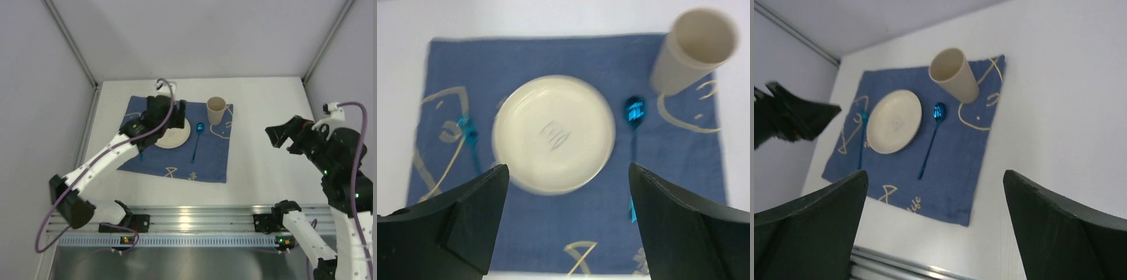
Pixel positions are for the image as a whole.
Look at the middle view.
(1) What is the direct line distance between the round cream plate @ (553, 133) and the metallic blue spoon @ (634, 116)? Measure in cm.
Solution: About 14.0 cm.
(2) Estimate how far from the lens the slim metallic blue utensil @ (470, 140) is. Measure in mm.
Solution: About 403 mm.
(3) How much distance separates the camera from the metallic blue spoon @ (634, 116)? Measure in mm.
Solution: About 385 mm.
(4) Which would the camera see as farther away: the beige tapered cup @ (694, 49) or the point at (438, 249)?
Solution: The beige tapered cup @ (694, 49).
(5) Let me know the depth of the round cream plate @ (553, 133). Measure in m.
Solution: About 0.398 m.
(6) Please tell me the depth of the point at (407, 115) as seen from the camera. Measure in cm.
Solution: About 42.3 cm.
